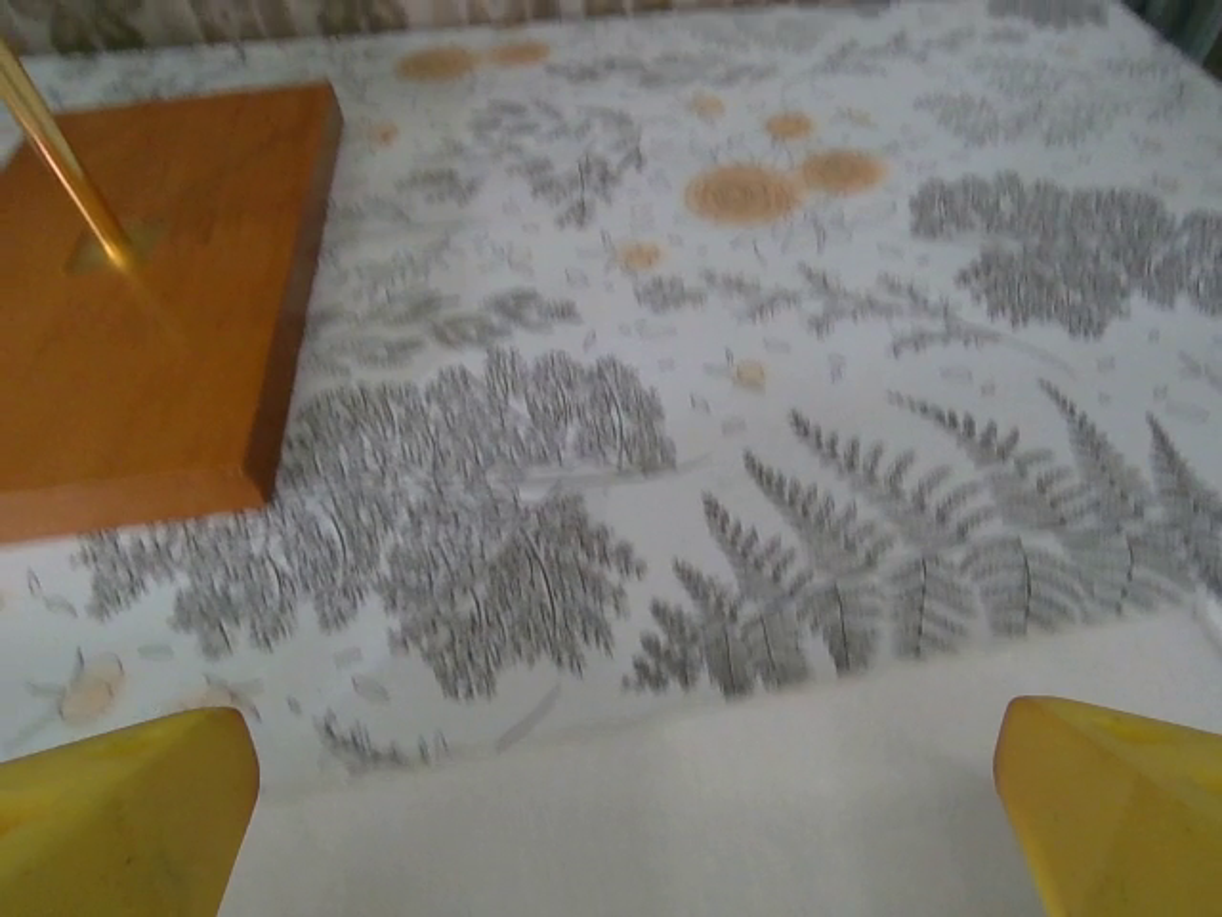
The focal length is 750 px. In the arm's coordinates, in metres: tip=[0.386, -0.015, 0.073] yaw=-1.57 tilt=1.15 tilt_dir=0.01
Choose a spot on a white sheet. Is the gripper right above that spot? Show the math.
White sheet: pixel (764, 824)
Spot straight below the gripper: (639, 859)
Error right in the image ≈ 0.024 m
Error up in the image ≈ 0.005 m
Image right, in the arm's axes = (cos(yaw), sin(yaw)) = (cos(-1.57), sin(-1.57)) = (0.001, -1.000)
Image up, in the arm's axes = (-sin(yaw), cos(yaw)) = (1.000, 0.001)
Move = error right × image right + error up × image up = 0.024 × (0.001, -1.000) + 0.005 × (1.000, 0.001) = (0.005, -0.024) m
New position = tip + move = (0.386, -0.015) + (0.005, -0.024) = (0.391, -0.039) m
Length of the move = √(0.005² + (-0.024)²) = 0.025 m
Lined up (within 0.02 m)? 0.025 ≥ 0.02, so no
